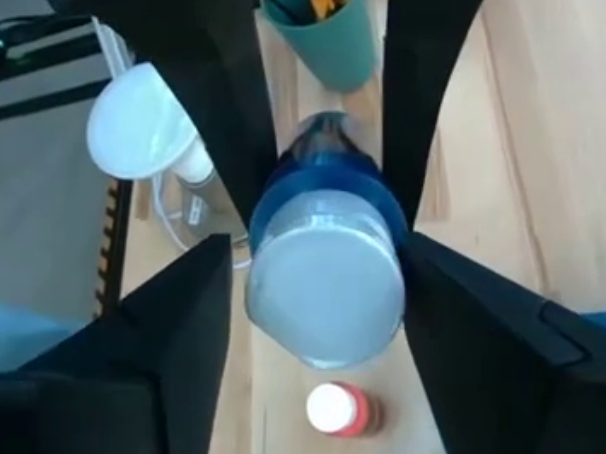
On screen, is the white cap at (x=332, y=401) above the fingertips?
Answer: No.
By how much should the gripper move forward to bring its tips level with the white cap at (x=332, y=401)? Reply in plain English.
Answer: Along the gripper's pointing direction, the white cap at (x=332, y=401) lies ahead of the fingertips by 0.168 m.
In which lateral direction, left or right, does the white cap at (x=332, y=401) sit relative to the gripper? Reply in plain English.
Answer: The white cap at (x=332, y=401) lies to the gripper's right.
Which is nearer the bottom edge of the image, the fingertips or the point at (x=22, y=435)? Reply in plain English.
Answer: The point at (x=22, y=435) is nearer the bottom of the image than the fingertips.
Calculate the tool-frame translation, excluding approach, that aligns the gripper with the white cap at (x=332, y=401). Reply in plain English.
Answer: In the gripper's own frame, pointing the fingers straight at the white cap at (x=332, y=401) calls for a shift of 0.024 m right and 0.195 m down.
